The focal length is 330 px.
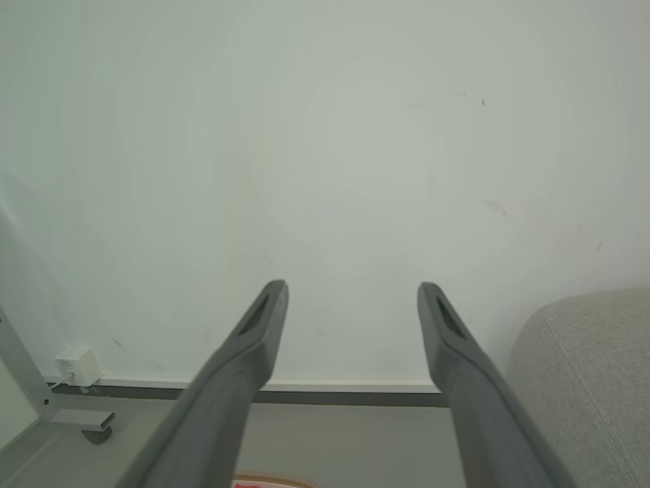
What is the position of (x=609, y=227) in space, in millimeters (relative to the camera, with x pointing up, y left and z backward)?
(26, -448, -470)

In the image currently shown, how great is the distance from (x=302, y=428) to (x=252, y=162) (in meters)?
0.537

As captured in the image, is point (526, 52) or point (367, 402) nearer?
point (526, 52)

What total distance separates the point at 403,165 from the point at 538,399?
36.4cm

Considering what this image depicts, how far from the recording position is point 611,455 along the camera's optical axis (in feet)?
0.749

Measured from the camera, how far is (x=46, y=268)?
0.778 meters

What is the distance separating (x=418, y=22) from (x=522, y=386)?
0.507 m

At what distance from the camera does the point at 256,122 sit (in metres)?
0.547

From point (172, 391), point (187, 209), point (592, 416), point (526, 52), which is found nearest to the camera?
point (592, 416)

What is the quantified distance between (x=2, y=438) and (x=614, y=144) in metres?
1.216

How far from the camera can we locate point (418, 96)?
47.4 cm

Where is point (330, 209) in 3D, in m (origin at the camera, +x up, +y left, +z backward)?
(0.059, -0.010, -0.570)

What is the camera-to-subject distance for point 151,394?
839mm

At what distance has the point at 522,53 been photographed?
421 millimetres

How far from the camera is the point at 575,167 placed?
0.454 m

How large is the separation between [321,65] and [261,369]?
0.504 metres

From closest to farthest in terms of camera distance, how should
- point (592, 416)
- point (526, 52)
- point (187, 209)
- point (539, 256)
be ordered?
point (592, 416) < point (526, 52) < point (539, 256) < point (187, 209)

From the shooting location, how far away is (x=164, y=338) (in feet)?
2.538

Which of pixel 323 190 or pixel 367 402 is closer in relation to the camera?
pixel 323 190

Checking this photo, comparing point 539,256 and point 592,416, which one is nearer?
point 592,416

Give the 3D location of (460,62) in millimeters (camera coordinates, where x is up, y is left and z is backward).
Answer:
(257, -191, -445)

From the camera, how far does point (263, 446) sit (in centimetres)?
66.0

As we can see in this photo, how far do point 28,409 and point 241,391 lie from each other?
0.944 meters
